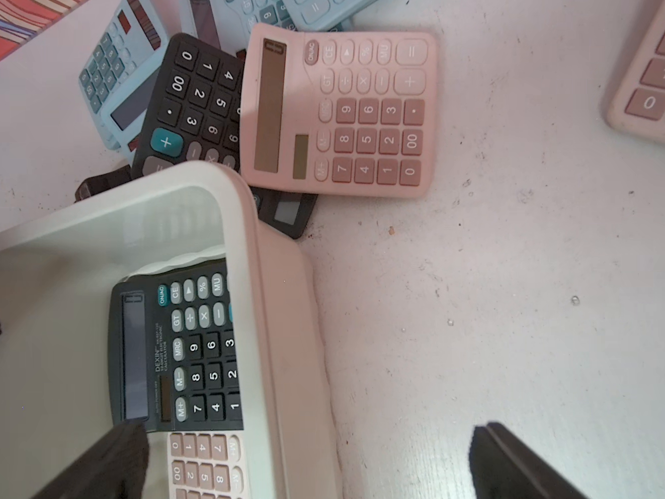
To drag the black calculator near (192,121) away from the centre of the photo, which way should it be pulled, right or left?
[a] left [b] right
[a]
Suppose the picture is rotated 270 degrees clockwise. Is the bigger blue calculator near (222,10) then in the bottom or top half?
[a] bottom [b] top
[a]
